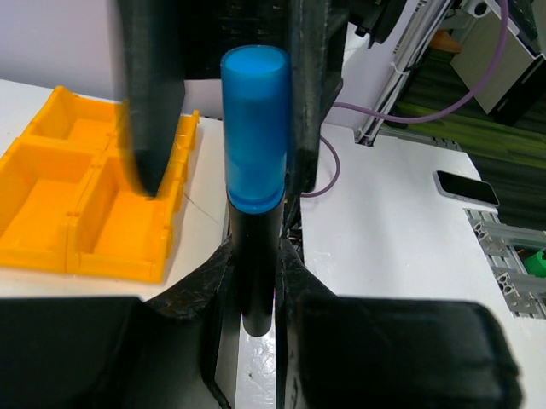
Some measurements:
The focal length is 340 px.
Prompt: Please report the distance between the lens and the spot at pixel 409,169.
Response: roughly 30.6 in

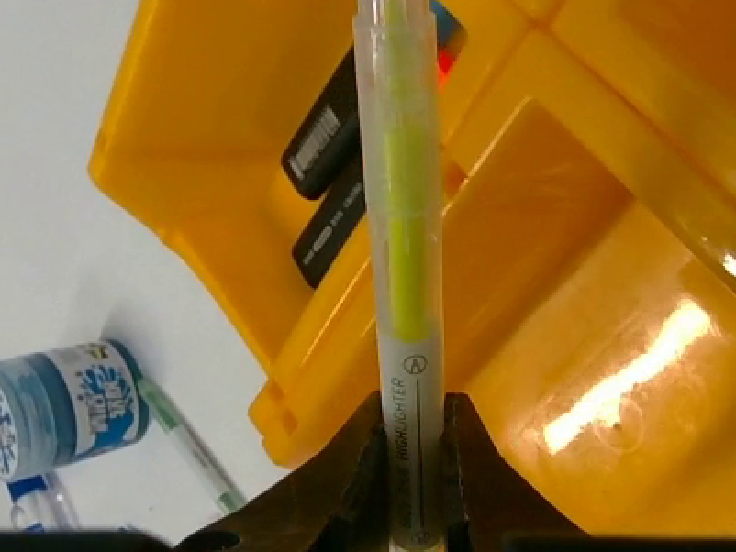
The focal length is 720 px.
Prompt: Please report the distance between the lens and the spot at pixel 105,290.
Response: roughly 17.1 in

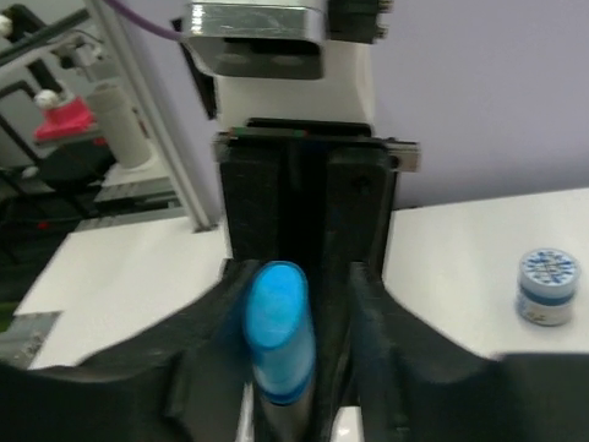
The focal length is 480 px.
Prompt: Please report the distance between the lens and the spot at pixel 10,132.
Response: roughly 73.1 in

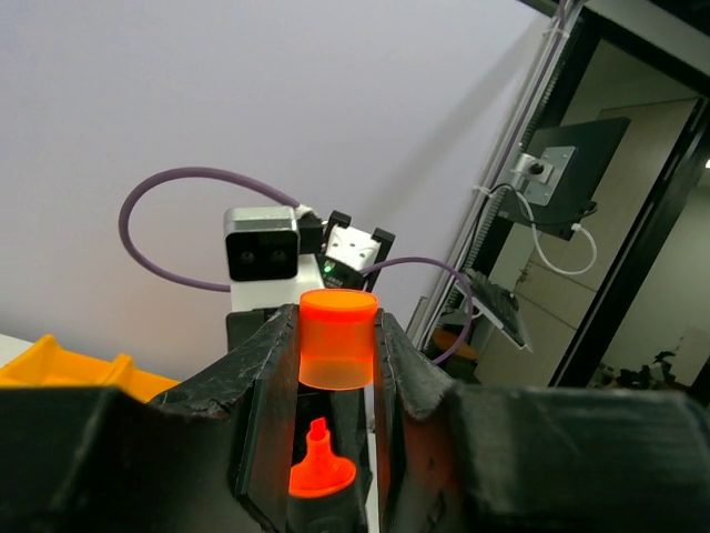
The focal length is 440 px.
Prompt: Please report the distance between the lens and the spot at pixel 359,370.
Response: roughly 5.4 in

